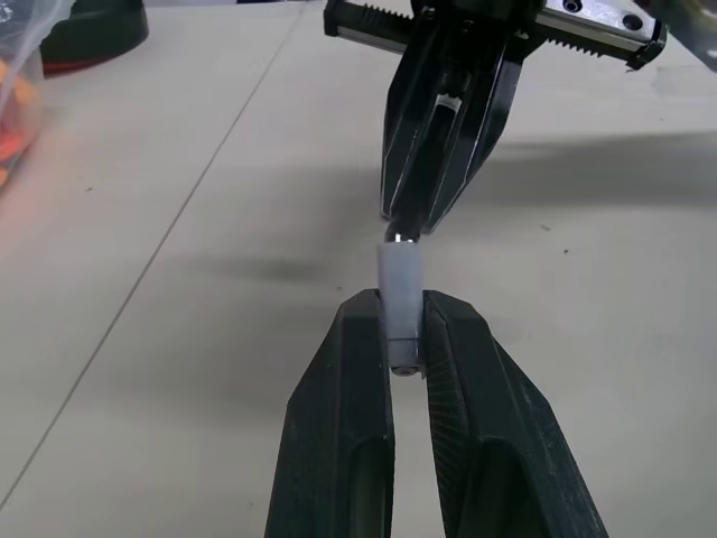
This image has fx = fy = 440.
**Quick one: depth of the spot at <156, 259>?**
24.5 cm.

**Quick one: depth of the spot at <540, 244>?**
23.3 cm.

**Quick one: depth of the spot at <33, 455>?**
17.0 cm.

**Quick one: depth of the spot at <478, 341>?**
7.4 cm.

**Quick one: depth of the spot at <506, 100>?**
13.2 cm.

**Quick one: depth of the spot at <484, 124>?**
12.7 cm.

